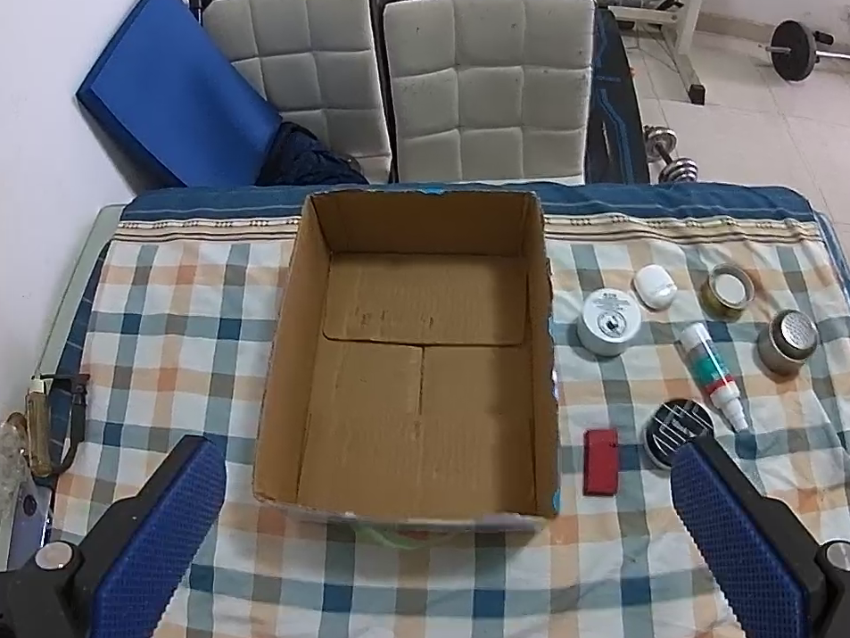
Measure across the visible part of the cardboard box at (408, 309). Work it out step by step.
Physical span ~ 35.7 cm
Opposite edges: (405, 524), (410, 191)
Span in pixels = sqrt((410 - 405)**2 + (524 - 191)**2) = 333 px
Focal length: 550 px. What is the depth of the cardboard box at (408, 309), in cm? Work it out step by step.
Distance from the camera = focal length * physical span / span in pixels = 550 * 35.7 / 333 = 59.0 cm
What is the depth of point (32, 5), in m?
0.558
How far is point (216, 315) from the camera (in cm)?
64.9
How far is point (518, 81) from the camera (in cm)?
101.3
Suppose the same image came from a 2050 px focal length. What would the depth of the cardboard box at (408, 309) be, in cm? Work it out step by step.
Distance from the camera = focal length * physical span / span in pixels = 2050 * 35.7 / 333 = 219.8 cm
